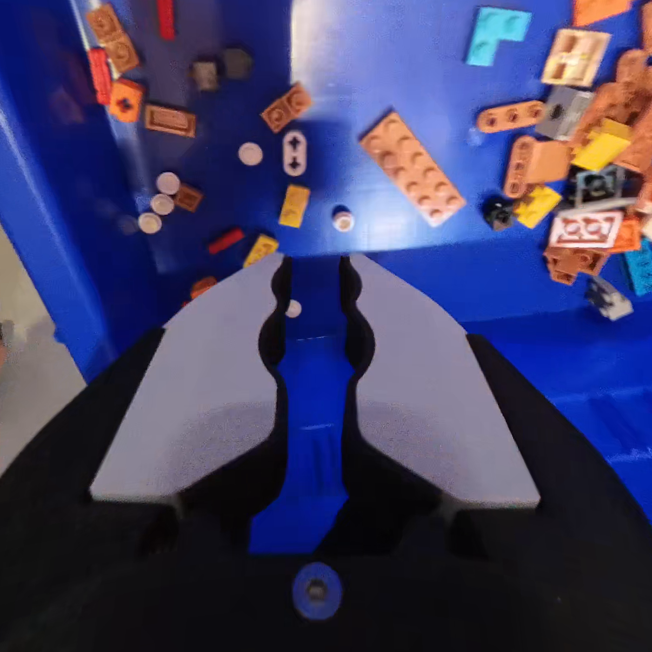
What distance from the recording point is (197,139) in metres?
0.14

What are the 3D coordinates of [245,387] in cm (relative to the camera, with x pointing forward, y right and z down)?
(8.2, -1.5, 1.1)

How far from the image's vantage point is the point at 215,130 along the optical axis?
0.468 ft

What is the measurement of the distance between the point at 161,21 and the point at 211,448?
0.12 metres

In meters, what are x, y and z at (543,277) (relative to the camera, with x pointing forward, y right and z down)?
(0.206, 0.102, -0.024)

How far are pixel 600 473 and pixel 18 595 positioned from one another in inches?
3.22

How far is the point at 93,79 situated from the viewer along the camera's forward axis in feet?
0.41

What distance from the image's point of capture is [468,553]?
0.216ft

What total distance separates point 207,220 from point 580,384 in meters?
0.17

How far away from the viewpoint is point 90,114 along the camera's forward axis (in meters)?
0.12

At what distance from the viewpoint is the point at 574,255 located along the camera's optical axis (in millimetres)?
192

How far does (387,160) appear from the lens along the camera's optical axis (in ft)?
0.50

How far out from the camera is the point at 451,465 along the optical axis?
0.235ft

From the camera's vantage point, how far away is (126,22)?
0.391ft

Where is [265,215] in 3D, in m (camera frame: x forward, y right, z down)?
(0.167, -0.024, -0.044)
